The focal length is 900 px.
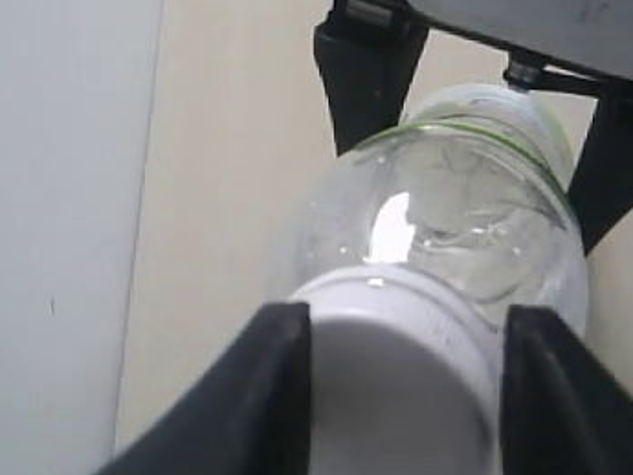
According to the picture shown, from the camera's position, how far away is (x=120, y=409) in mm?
417

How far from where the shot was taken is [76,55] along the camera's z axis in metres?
0.448

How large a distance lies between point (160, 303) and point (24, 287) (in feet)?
0.221

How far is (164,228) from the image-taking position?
44.8cm

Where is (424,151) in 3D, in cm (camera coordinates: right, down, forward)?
(2.0, -1.6, 16.8)

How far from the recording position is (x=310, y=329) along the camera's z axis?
4.38 inches

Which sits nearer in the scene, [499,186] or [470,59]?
[499,186]

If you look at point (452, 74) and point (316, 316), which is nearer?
point (316, 316)

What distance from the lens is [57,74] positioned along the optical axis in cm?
43.5

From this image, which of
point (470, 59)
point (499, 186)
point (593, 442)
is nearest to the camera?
point (593, 442)

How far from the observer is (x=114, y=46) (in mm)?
470

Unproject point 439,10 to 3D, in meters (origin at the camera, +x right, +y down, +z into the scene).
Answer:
(0.020, -0.037, 0.145)

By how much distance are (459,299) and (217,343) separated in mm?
306

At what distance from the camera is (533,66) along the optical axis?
0.604 feet

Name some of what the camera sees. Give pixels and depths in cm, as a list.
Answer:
- bottle cap (382,468): 11.3 cm

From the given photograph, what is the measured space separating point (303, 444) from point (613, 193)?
0.365 feet

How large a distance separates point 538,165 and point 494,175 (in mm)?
14

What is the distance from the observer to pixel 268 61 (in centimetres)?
45.3
